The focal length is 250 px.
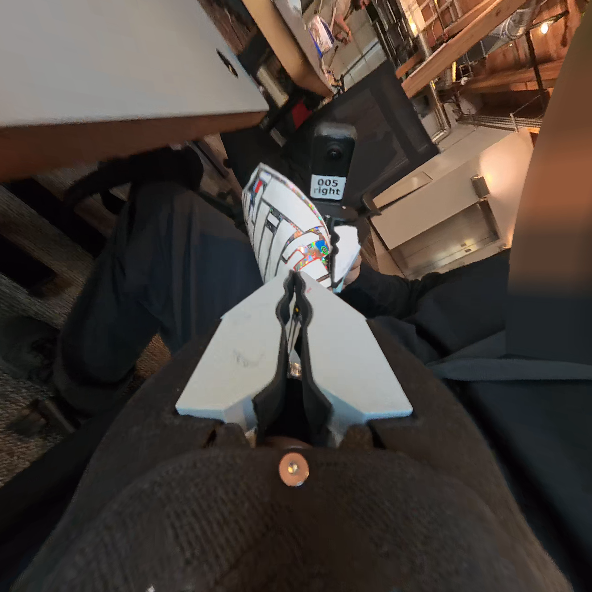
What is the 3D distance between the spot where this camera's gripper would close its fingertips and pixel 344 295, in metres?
0.264

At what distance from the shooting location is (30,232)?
2.133 feet

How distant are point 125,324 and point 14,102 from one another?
0.405 metres

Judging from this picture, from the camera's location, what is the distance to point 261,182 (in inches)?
7.37

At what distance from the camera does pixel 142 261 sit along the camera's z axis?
1.122 feet

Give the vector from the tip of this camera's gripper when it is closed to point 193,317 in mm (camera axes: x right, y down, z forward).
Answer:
(-119, 40, 137)

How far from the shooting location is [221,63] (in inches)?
12.01

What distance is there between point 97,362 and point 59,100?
498 millimetres

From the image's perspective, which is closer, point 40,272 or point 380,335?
point 380,335

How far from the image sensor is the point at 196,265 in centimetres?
31.1

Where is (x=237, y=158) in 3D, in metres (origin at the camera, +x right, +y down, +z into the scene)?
(-0.199, -0.468, 0.846)

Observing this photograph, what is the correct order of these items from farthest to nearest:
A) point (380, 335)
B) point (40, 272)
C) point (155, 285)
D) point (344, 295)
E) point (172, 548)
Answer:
point (40, 272), point (344, 295), point (155, 285), point (380, 335), point (172, 548)

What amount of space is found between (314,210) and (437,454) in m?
0.164

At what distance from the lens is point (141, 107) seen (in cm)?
14.5

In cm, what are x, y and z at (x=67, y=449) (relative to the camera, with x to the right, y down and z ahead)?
(-22.2, 14.9, 24.2)

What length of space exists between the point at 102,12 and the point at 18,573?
0.335 m

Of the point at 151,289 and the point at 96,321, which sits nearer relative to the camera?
the point at 151,289

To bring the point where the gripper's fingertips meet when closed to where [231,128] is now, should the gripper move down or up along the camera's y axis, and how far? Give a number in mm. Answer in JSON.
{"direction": "up", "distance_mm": 195}

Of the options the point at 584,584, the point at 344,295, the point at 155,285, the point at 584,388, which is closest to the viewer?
the point at 584,584

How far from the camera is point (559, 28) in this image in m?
3.402

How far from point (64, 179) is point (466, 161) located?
6248mm

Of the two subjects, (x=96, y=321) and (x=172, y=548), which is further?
(x=96, y=321)

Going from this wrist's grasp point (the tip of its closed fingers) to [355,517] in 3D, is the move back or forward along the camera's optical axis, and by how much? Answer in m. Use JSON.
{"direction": "back", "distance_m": 0.109}

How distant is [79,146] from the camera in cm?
12.1

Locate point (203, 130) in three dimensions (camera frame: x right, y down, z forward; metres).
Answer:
(-0.089, -0.158, 0.237)

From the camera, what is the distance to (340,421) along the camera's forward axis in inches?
2.71

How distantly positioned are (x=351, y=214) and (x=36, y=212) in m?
0.880
